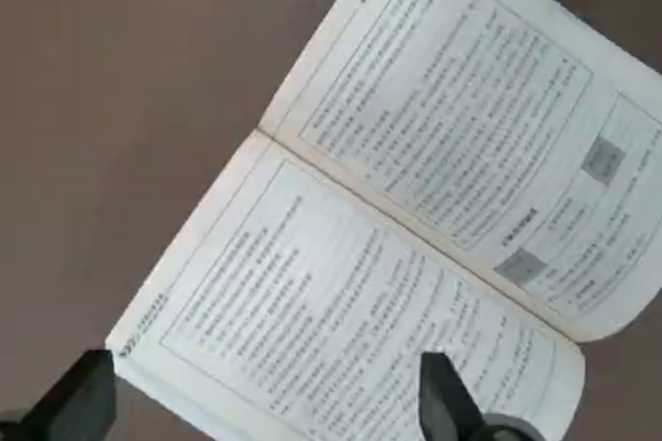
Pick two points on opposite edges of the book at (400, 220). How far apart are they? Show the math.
Actual span ≈ 23.5 cm
Endpoints: (258, 125), (580, 341)
Span in pixels = √((580 − 258)² + (341 − 125)²) = 388 px
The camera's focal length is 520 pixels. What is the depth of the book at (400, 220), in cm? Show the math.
Depth = focal length × actual span ÷ span in pixels = 520 × 23.5 ÷ 388 = 31.5 cm
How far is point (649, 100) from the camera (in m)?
0.302
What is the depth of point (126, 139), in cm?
30.0
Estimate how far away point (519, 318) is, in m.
0.305
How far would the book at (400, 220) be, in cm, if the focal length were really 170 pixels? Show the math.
Depth = focal length × actual span ÷ span in pixels = 170 × 23.5 ÷ 388 = 10.3 cm
